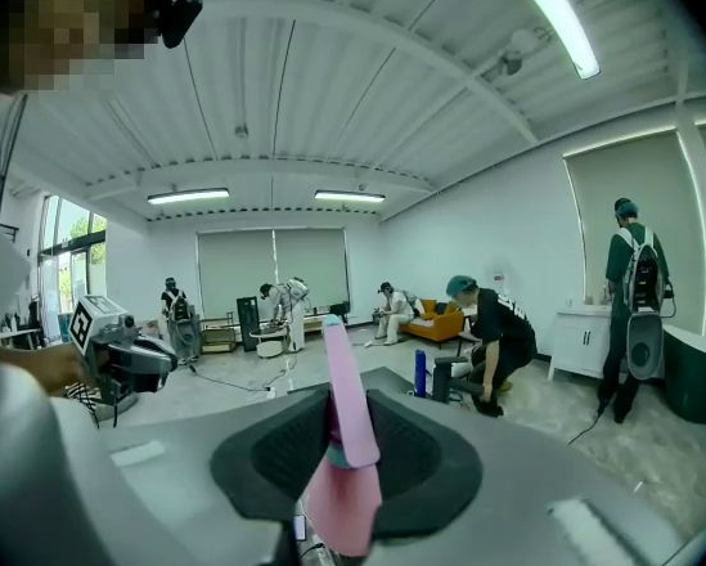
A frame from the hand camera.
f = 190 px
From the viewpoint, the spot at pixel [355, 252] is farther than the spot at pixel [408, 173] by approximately 2.0m.
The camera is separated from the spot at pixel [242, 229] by 4.1m.
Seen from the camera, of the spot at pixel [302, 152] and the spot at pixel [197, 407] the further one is the spot at pixel [302, 152].
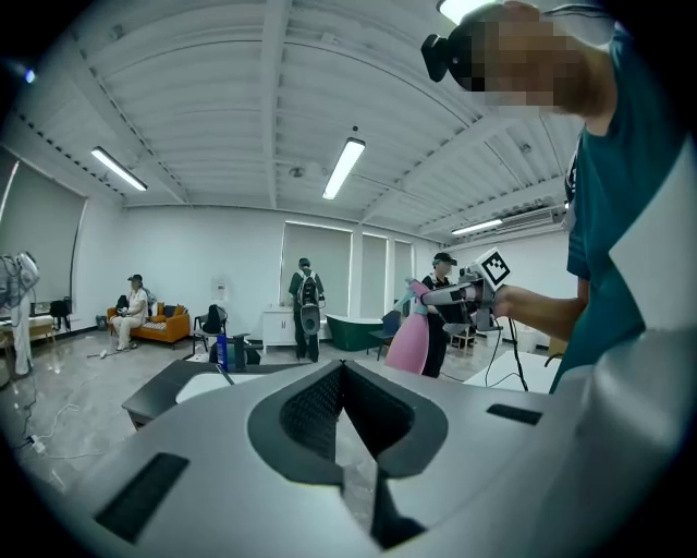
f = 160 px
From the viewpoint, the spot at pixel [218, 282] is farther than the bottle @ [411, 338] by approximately 2.5m.
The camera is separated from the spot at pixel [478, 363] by 2.4m.
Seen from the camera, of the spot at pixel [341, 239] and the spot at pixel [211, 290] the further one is the spot at pixel [341, 239].
